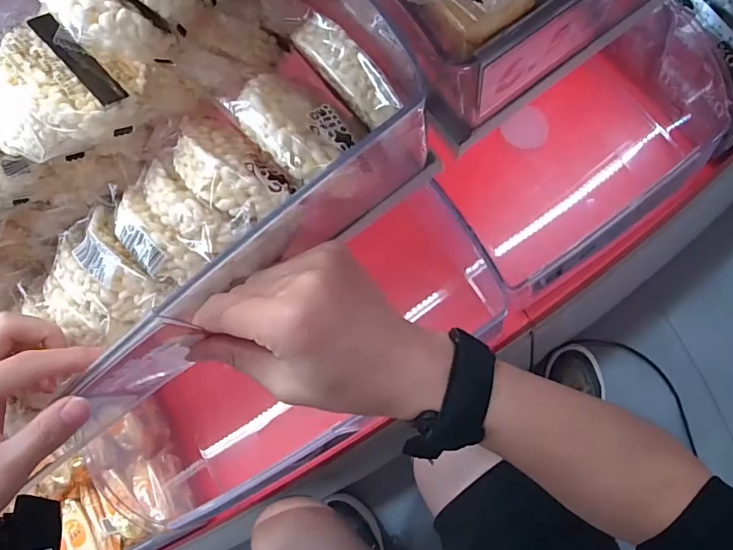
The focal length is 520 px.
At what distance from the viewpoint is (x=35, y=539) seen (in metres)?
0.216

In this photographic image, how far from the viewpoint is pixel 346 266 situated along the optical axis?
9.85 inches

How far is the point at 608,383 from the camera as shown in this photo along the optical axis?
689mm

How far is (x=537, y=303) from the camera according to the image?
1.388 ft

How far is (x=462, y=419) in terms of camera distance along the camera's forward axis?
24.2 centimetres

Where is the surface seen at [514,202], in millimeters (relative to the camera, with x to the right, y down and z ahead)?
(167, -82, 559)

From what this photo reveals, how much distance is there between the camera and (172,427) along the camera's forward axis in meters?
0.500

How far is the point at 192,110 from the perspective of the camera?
0.259 metres

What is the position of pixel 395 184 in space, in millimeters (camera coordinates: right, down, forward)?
(17, -50, 283)

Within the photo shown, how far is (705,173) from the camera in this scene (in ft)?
1.297

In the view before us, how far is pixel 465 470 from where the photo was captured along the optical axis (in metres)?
0.365

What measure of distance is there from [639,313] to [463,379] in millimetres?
579

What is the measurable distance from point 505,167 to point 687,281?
41.4cm

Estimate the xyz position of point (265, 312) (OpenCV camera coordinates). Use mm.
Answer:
(-42, 16, 213)
